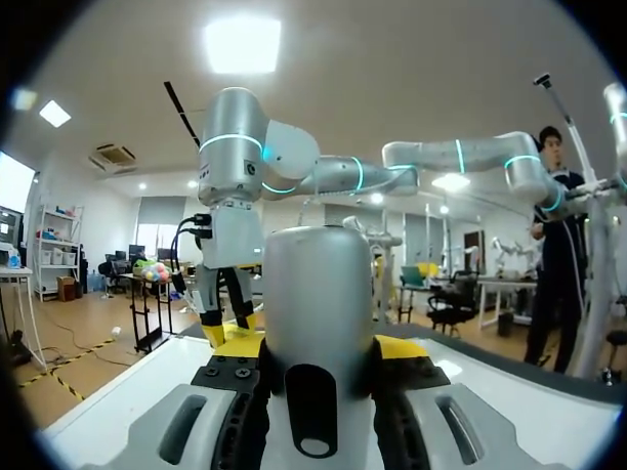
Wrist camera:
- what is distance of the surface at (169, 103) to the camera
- Seen from the camera, the surface at (169, 103) lies at a depth of 1771 mm.
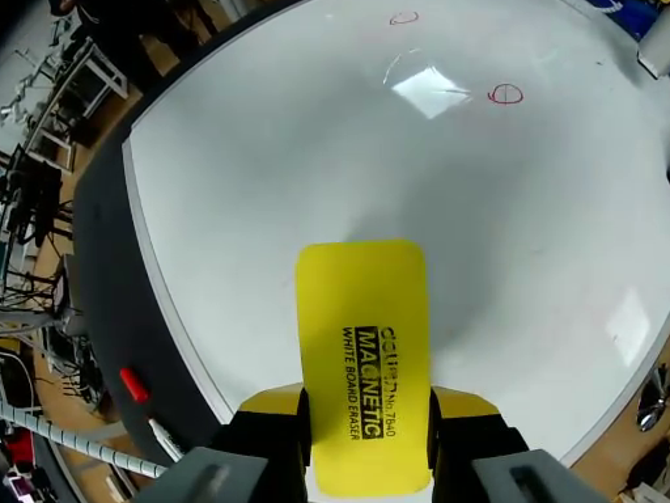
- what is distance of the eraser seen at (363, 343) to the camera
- Seen from the camera, the eraser seen at (363, 343) lies at a depth of 88 mm.
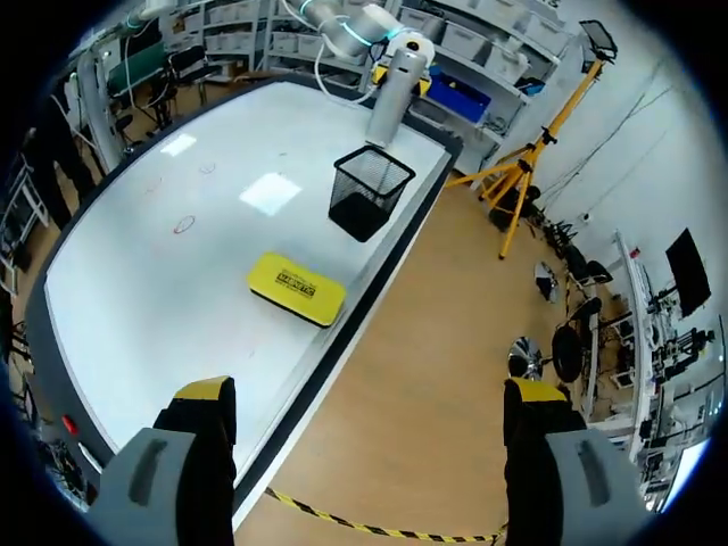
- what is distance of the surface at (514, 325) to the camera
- Seen from the camera, the surface at (514, 325) lies at a depth of 1334 mm.
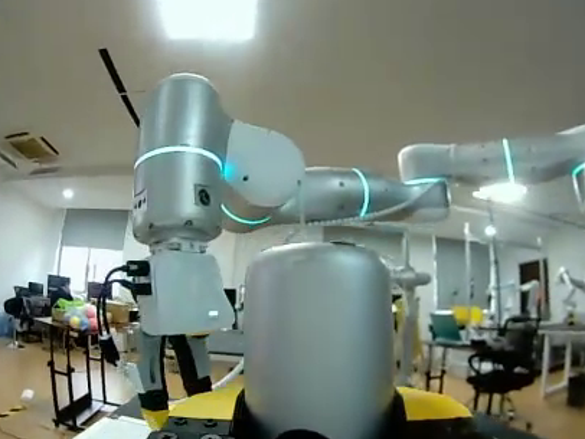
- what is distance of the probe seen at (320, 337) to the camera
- Seen from the camera, the probe seen at (320, 337) lies at a depth of 75 mm.
